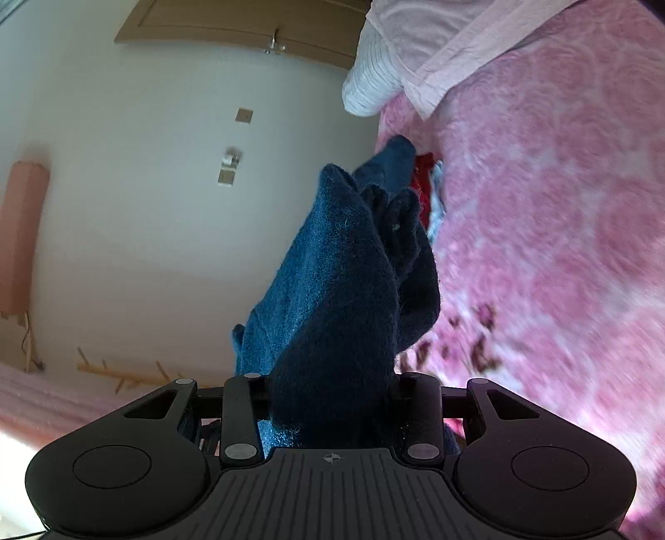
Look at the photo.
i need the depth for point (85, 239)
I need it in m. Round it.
Looks like 1.28 m.
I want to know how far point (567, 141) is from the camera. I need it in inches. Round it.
About 12 in from the camera.
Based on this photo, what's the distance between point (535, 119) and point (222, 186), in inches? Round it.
roughly 59 in
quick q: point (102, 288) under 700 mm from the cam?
No
